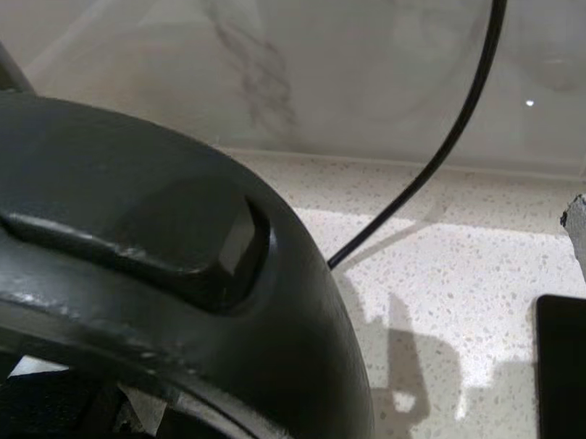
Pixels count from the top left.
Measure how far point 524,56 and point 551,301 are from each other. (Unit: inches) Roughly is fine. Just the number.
6
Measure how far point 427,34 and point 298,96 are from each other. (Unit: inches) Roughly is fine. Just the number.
4
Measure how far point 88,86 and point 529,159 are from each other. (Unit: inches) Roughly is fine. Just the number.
12
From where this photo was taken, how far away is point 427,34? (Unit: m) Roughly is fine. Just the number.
0.25
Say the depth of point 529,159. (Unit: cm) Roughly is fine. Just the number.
29
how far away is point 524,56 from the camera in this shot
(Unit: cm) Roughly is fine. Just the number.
24
